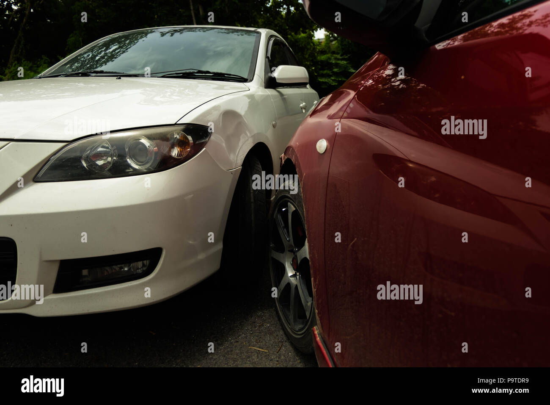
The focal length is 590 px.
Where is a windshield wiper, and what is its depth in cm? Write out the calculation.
Position in the image: (202, 74)
Edge pixels: (151, 73), (247, 79)
Size in pixels = √((247 - 151)² + (79 - 73)²) = 96 px
Real size ≈ 45.8 cm
Depth = focal length × real size / size in pixels = 590 × 45.8 / 96 = 281.5 cm
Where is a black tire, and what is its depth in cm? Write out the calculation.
Position in the image: (290, 267)
Edge pixels: (285, 183), (303, 352)
Size in pixels = √((303 - 285)² + (352 - 183)²) = 170 px
Real size ≈ 64.2 cm
Depth = focal length × real size / size in pixels = 590 × 64.2 / 170 = 222.8 cm
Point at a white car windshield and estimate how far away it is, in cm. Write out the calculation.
Position in the image: (170, 53)
Edge pixels: (46, 74), (257, 48)
Size in pixels = √((257 - 46)² + (74 - 48)²) = 213 px
Real size ≈ 110.4 cm
Depth = focal length × real size / size in pixels = 590 × 110.4 / 213 = 305.8 cm
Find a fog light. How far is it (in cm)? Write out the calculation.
Position in the image: (105, 270)
Edge pixels: (55, 280), (159, 258)
Size in pixels = √((159 - 55)² + (280 - 258)²) = 106 px
Real size ≈ 35.3 cm
Depth = focal length × real size / size in pixels = 590 × 35.3 / 106 = 196.5 cm
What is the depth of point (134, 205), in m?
1.91
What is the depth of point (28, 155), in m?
1.91
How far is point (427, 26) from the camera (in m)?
1.56
